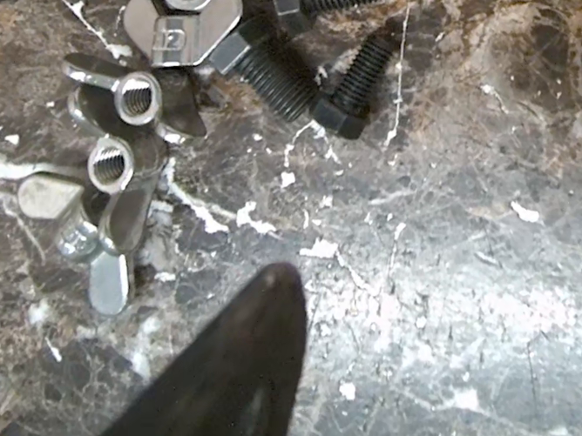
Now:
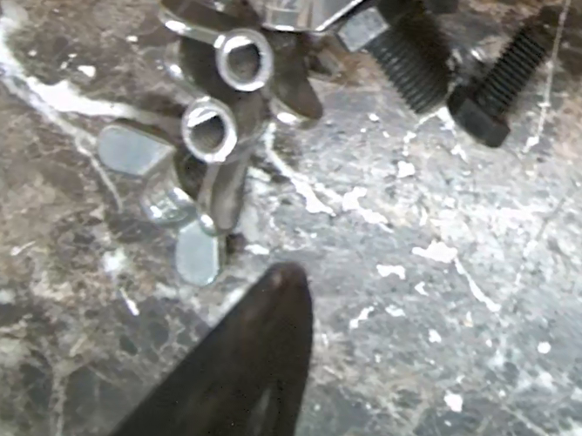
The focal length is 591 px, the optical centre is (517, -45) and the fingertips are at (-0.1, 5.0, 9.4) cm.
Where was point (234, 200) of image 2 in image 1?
[141, 232]
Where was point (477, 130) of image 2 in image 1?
[331, 123]
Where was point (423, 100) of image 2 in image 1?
[288, 108]
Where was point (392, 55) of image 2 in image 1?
[258, 72]
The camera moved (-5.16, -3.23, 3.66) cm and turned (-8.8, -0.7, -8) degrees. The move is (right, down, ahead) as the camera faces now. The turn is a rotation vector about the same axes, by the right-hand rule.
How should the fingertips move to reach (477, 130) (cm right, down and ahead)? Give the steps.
Same point in image 1: (331, 123)
Lens distortion: small
With the camera's turn undone = (331, 123) rotated by (8.8, 0.7, 8) degrees = (329, 2)
Disparity in x = 329 − 477 = -148 px
Pixels from centre = 329 − 517 = -188 px
Depth = (focal length × move right − pixels from centre × move ahead) ÷ disparity = (591 × (-5.16) − (-188) × 3.66) ÷ (-148) = (-3049.56 − (-688.08)) ÷ (-148) = -2361.48 ÷ (-148) = 16.0 cm
Right of the camera ≈ -1.1 cm
Down from the camera ≈ 4.4 cm
Offset = (right, down, depth) − fingertips = (-1.1, 4.4, 16.0) − (-0.1, 5.0, 9.4) = (-1.0, -0.6, 6.6) cm
Is that point where the fingertips would close? no
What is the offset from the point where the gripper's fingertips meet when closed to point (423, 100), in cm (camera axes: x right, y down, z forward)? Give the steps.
Same point in image 1: (288, 108)
Lens distortion: small
With the camera's turn undone = (288, 108) rotated by (8.8, 0.7, 8) degrees = (289, -18)
Disparity in x = 289 − 423 = -134 px
Pixels from centre = 289 − 517 = -228 px
Depth = (focal length × move right − pixels from centre × move ahead) ÷ disparity = (591 × (-5.16) − (-228) × 3.66) ÷ (-134) = (-3049.56 − (-834.48)) ÷ (-134) = -2215.08 ÷ (-134) = 16.5 cm
Right of the camera ≈ -2.6 cm
Down from the camera ≈ 3.8 cm
Offset = (right, down, depth) − fingertips = (-2.6, 3.8, 16.5) − (-0.1, 5.0, 9.4) = (-2.5, -1.2, 7.1) cm
Is that point where the fingertips would close? no
